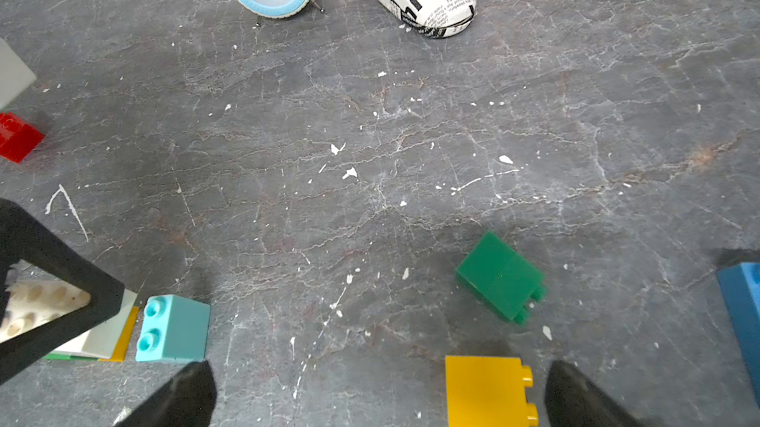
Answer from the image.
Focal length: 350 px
To shift the view from the green brick near x=498, y=273 toward the blue brick near x=173, y=328, should the camera pan left or right?

Left

For the slowest grab of the green brick near x=498, y=273, should the gripper parked at the right or left edge of the picture be used?

Left

If each object's y is its pixel distance from the top edge of the image, which is farther from zero, the yellow brick near x=484, y=382 or the green brick near x=498, y=273?

The yellow brick

Scanning the photo from left to right, which object comes up first: the blue brick near x=173, y=328 or the yellow brick near x=484, y=382?

The blue brick

